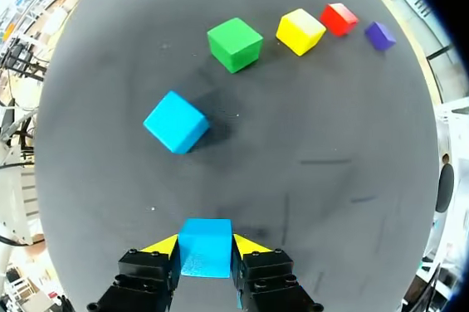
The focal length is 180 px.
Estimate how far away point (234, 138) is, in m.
0.13
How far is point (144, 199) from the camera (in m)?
0.14
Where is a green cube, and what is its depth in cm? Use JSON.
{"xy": [235, 44], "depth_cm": 9.6}
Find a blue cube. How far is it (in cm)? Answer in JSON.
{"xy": [176, 123], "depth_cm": 10.4}
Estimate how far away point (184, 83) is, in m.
0.13
